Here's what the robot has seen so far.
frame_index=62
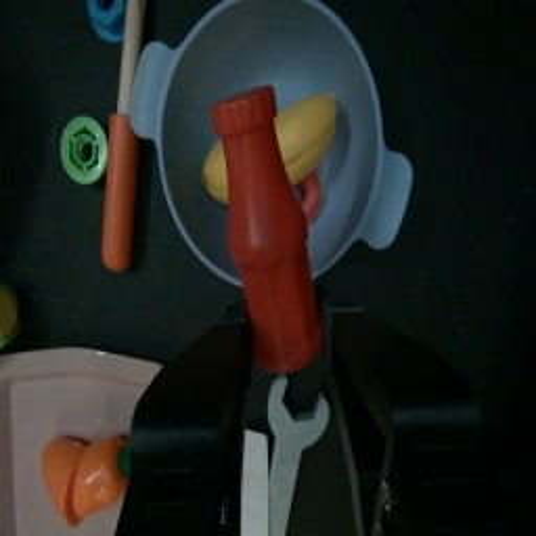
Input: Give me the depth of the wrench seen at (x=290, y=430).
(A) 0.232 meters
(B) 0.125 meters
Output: (A) 0.232 meters
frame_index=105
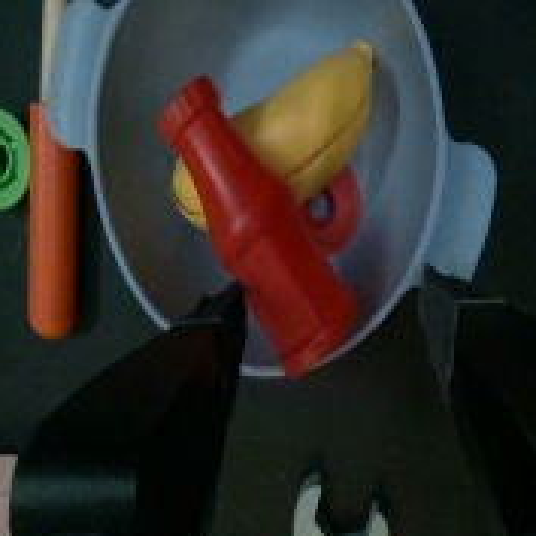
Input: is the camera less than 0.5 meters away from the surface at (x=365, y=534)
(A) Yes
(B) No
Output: (A) Yes
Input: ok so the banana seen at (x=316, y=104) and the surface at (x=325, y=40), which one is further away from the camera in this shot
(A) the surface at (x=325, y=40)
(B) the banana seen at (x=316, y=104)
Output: (A) the surface at (x=325, y=40)
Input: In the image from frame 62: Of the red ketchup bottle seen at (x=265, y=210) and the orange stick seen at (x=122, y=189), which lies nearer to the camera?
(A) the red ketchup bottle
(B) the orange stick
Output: (A) the red ketchup bottle
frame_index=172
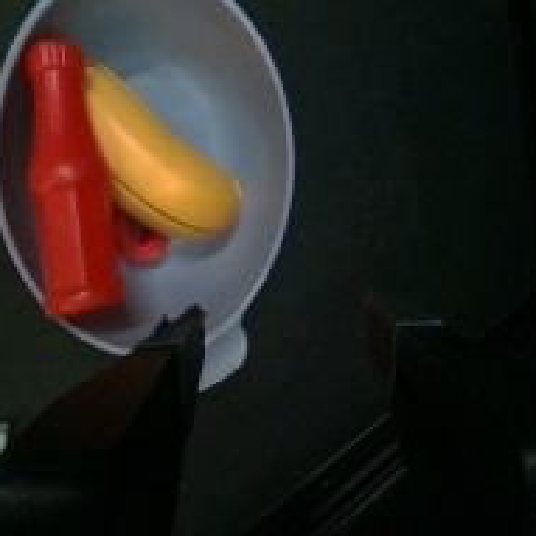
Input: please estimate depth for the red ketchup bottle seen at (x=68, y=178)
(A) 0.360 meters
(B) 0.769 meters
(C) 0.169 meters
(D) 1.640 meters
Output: (C) 0.169 meters
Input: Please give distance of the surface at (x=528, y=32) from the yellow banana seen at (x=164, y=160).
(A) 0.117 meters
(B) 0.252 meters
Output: (B) 0.252 meters
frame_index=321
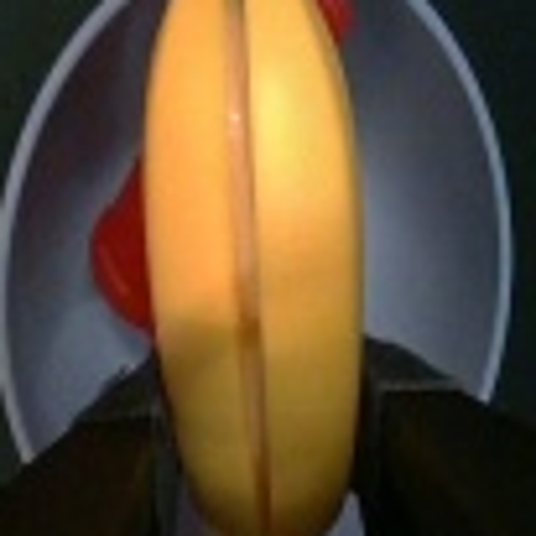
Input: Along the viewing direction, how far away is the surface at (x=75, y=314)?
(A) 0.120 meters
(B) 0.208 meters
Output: (B) 0.208 meters
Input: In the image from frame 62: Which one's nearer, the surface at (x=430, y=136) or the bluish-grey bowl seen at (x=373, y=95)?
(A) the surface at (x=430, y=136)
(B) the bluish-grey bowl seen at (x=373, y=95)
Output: (B) the bluish-grey bowl seen at (x=373, y=95)
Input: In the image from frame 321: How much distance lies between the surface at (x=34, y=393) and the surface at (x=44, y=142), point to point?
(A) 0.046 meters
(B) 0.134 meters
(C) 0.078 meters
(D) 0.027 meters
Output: (A) 0.046 meters
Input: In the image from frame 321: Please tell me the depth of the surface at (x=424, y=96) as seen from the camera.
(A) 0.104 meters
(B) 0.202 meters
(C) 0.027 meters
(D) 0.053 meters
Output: (B) 0.202 meters
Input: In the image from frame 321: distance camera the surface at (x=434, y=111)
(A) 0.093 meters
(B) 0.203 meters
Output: (B) 0.203 meters
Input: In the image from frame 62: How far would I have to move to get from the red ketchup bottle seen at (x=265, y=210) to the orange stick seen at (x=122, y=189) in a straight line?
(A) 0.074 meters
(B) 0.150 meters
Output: (B) 0.150 meters
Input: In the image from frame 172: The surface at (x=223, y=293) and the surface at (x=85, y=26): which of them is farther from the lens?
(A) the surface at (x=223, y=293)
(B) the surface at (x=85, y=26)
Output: (A) the surface at (x=223, y=293)
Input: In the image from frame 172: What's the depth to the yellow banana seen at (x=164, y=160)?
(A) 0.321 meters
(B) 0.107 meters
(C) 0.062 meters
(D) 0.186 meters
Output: (D) 0.186 meters
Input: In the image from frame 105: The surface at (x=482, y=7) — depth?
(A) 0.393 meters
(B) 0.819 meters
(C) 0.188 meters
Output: (C) 0.188 meters
